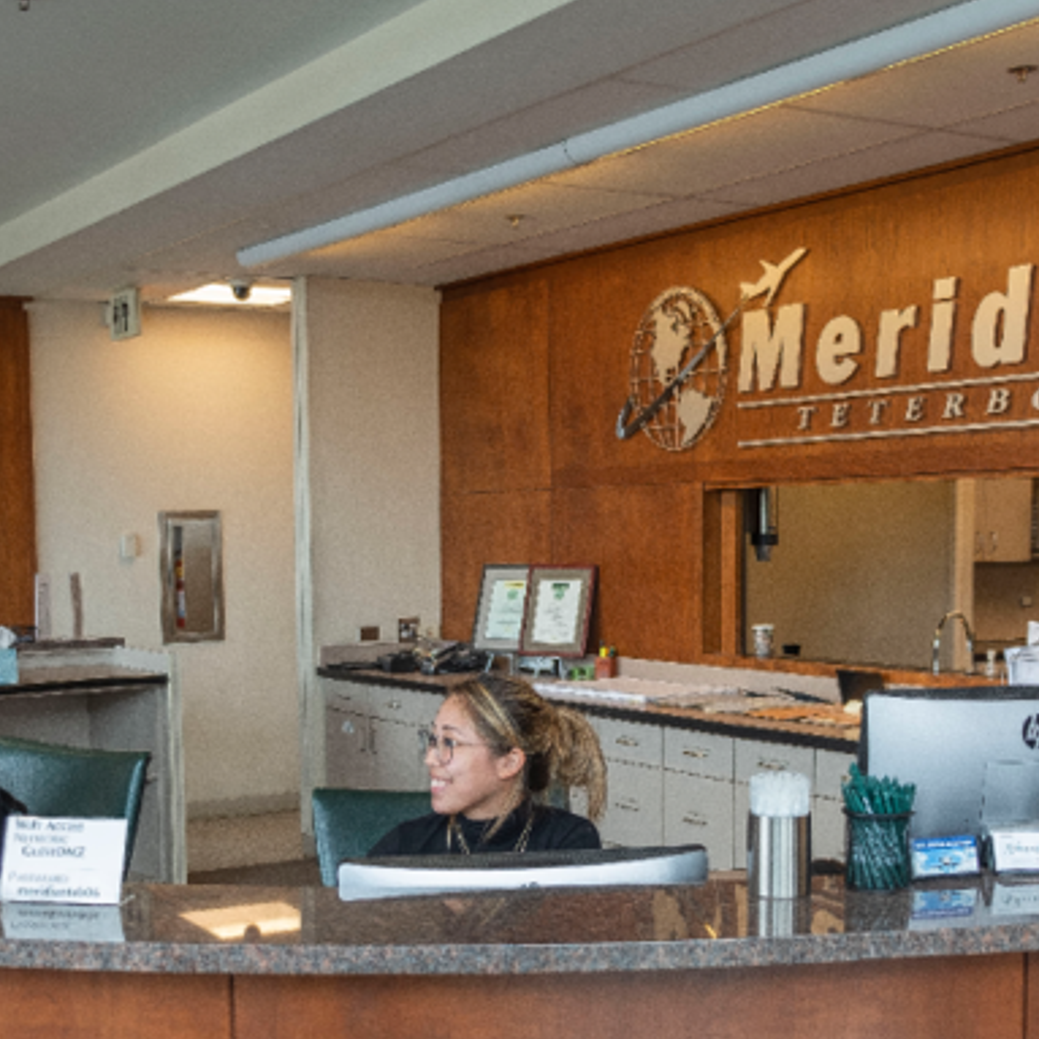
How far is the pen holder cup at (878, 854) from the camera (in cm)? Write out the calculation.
Endpoints: (877, 814), (877, 890)
Physical span ≈ 11.5 cm
Span in pixels = 890 - 814 = 76 px
Focal length ≈ 1660 px
Distance = focal length × physical span / span in pixels = 1660 × 11.5 / 76 = 251.2 cm
